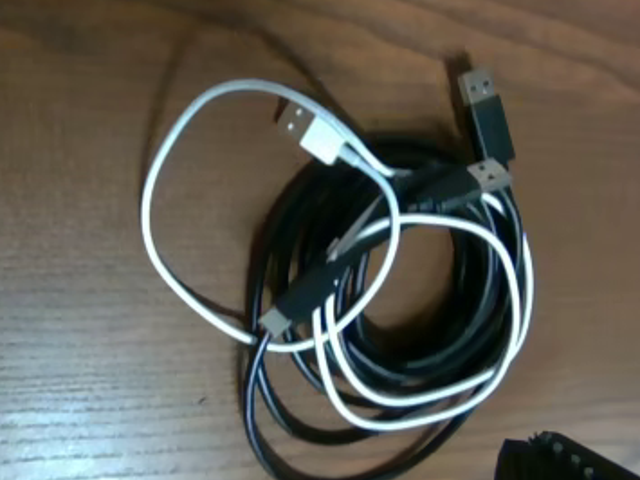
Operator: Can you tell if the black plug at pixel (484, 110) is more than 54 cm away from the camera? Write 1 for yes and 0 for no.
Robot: 0
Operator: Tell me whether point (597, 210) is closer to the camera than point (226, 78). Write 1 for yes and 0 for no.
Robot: 0
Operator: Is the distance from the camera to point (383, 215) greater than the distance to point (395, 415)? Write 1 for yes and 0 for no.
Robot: 0
